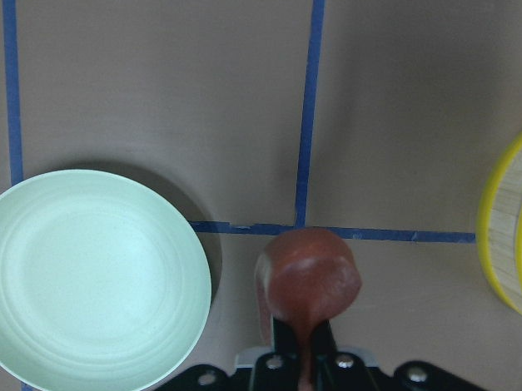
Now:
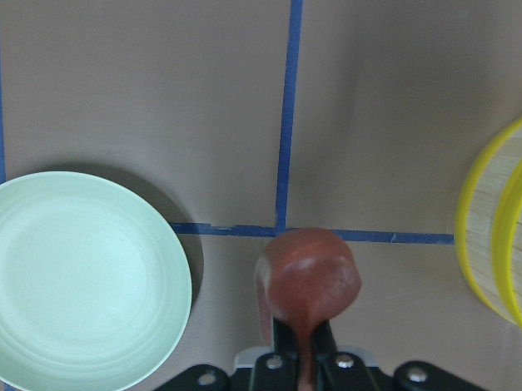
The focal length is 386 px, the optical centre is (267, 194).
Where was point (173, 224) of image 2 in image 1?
[192, 222]
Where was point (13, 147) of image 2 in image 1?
[31, 145]
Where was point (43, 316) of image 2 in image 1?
[61, 315]
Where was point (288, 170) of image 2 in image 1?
[308, 167]
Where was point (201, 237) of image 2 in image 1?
[220, 236]
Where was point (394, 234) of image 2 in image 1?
[415, 232]
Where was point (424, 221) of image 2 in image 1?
[445, 220]
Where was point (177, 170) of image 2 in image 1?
[196, 167]
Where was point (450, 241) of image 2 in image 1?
[472, 240]
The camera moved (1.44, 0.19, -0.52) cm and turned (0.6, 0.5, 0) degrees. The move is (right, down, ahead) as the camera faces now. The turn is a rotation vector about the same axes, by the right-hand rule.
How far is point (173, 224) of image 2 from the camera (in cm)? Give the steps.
Same point in image 1: (192, 222)
Lens distortion: small
Corrected for the turn = (192, 222) rotated by (-0.6, -0.5, 0) degrees = (188, 226)
Shift in x = 188 − 173 = 15 px
Pixels from centre = 188 − 267 = -79 px
Depth = (focal length × move right − pixels from centre × move ahead) ÷ shift = (386 × 1.44 − (-79) × (-0.52)) ÷ 15 = (555.84 − 41.08) ÷ 15 = 514.76 ÷ 15 = 34.3 cm
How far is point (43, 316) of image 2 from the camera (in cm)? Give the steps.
Same point in image 1: (61, 315)
Lens distortion: small
Corrected for the turn = (61, 315) rotated by (-0.6, -0.5, 0) degrees = (56, 320)
Shift in x = 56 − 43 = 13 px
Pixels from centre = 56 − 267 = -211 px
Depth = (focal length × move right − pixels from centre × move ahead) ÷ shift = (386 × 1.44 − (-211) × (-0.52)) ÷ 13 = (555.84 − 109.72) ÷ 13 = 446.12 ÷ 13 = 34.3 cm
